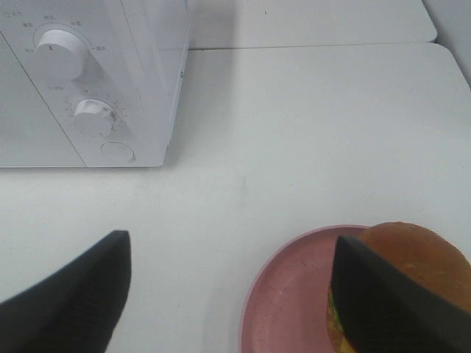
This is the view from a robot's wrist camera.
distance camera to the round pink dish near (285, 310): 34 centimetres
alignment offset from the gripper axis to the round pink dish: Right: 5 centimetres, down: 17 centimetres
